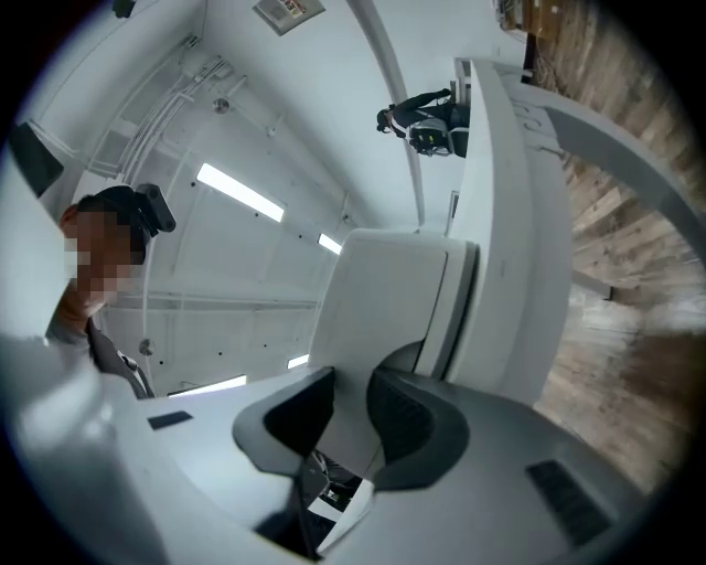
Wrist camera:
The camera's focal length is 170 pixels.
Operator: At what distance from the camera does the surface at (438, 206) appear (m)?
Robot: 3.506
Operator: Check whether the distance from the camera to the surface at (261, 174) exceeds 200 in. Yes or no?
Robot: no
